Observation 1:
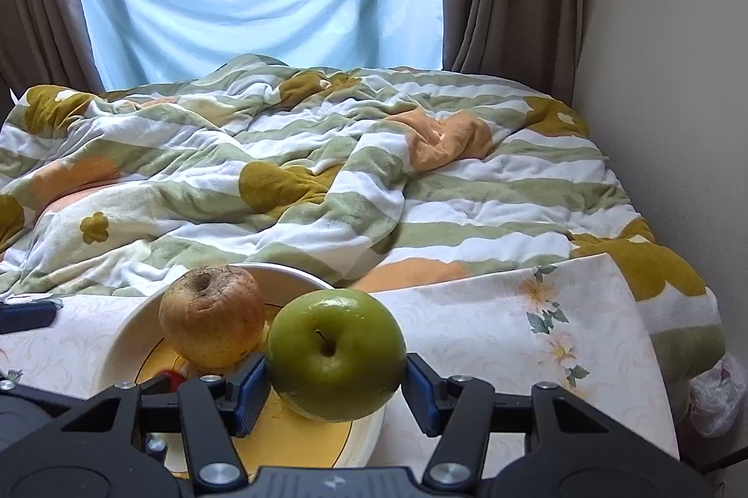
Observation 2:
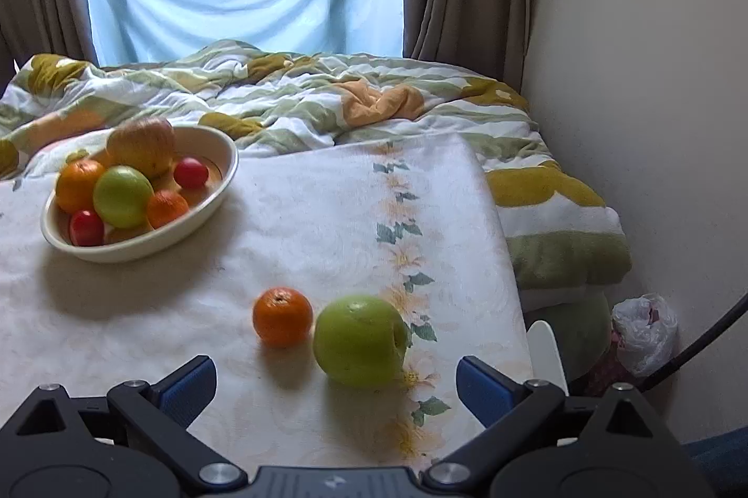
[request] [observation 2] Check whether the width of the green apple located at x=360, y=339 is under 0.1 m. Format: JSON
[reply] {"result": true}
